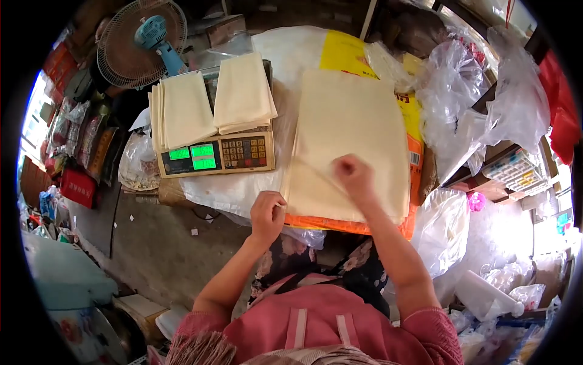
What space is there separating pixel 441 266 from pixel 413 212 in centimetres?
23.6

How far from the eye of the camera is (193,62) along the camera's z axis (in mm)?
573

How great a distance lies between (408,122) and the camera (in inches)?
20.82

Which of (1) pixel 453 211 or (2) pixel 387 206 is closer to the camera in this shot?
(2) pixel 387 206

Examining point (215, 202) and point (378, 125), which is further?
point (378, 125)

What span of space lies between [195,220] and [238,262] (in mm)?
762

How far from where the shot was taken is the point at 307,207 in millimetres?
445

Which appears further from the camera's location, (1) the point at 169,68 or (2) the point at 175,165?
(1) the point at 169,68

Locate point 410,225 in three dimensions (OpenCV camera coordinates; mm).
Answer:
(361, 133, 538)

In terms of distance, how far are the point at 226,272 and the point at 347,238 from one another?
636 mm

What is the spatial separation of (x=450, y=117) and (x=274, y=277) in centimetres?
75.4

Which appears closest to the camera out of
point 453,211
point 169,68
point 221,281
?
point 221,281

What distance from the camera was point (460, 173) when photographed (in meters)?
0.821

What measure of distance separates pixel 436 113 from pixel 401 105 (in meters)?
0.155

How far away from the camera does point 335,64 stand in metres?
0.602

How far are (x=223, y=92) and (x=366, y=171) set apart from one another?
1.191ft

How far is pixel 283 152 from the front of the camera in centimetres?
48.5

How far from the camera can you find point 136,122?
20.97 inches

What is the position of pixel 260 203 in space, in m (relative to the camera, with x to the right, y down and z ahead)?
(-0.080, 0.034, 0.354)

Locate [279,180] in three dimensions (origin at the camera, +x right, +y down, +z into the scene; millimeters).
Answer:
(-56, -12, 465)

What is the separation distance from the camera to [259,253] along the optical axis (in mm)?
362

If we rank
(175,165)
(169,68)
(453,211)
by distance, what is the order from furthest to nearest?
(453,211)
(169,68)
(175,165)

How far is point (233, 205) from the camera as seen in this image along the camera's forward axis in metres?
0.440
